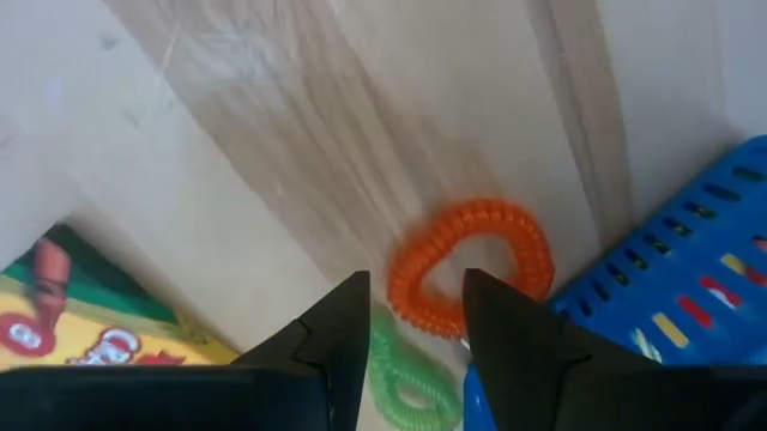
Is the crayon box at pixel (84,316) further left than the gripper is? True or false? True.
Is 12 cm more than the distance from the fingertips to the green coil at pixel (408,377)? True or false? True.
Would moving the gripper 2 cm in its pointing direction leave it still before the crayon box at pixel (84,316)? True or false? False.
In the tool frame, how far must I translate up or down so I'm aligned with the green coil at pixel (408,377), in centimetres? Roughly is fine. You'd move 6 cm down.
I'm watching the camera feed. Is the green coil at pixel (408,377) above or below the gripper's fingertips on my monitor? In the image, the green coil at pixel (408,377) is below the gripper's fingertips.
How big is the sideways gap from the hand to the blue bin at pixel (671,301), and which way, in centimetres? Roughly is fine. From here, 6 cm right.
